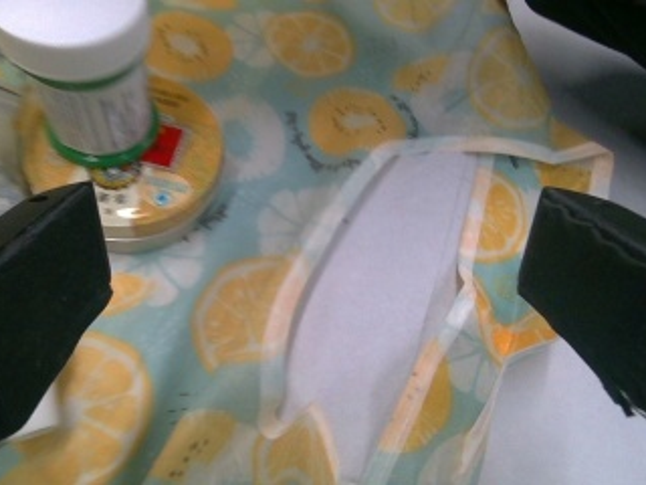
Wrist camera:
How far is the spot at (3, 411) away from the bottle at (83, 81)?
89 millimeters
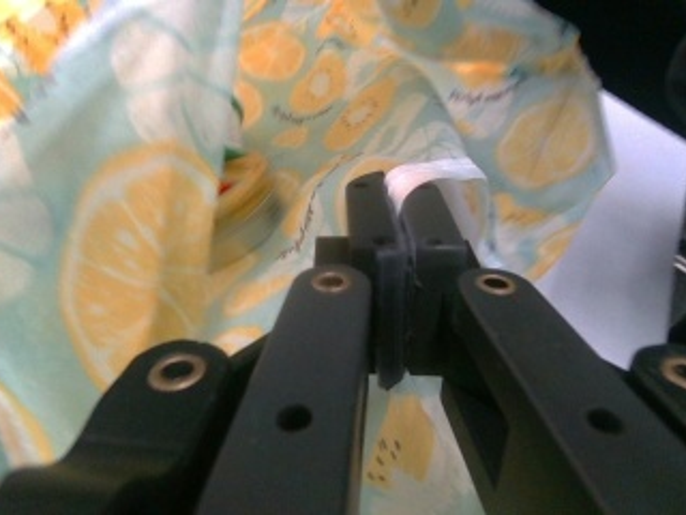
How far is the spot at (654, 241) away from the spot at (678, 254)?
20 millimeters
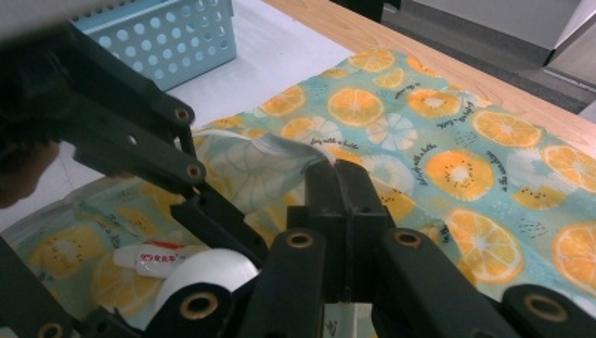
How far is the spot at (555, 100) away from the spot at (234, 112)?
1332 millimeters
